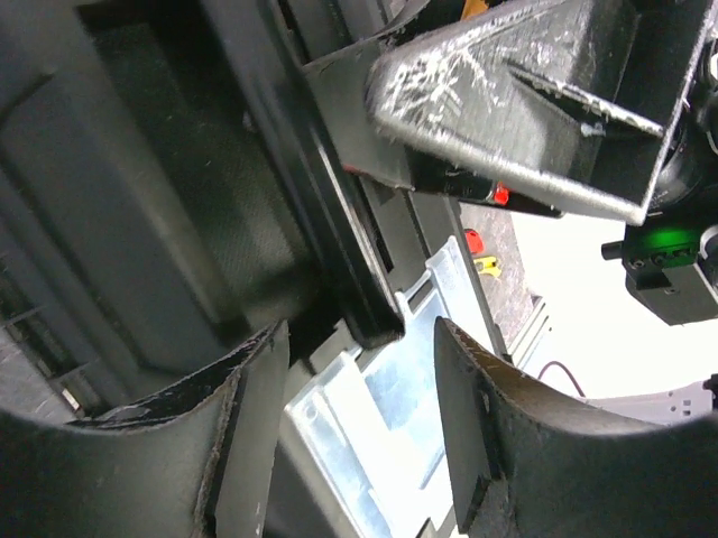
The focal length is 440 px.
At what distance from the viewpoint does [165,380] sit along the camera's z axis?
0.169 m

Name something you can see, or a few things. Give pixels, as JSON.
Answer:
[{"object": "clear lid", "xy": [387, 409]}]

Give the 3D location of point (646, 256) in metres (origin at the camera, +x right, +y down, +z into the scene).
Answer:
(0.142, -0.007, 0.220)

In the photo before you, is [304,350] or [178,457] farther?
[304,350]

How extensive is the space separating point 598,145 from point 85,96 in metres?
0.144

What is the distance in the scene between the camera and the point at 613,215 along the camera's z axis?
115mm

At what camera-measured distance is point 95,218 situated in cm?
14.0

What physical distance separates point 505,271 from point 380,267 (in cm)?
66.5

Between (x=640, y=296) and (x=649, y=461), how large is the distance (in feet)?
0.778

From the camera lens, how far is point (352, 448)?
0.183 meters

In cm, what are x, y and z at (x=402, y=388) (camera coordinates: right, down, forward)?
(1.7, 5.7, 21.0)

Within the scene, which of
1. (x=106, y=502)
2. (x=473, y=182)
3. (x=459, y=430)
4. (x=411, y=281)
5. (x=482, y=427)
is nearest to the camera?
(x=106, y=502)

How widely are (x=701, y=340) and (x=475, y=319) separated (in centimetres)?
72.4

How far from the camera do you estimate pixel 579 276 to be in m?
0.816

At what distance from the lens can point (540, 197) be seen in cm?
11.3

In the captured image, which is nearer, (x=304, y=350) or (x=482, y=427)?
(x=482, y=427)

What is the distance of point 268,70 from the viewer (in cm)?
11.7

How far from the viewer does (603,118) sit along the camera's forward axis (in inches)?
4.49
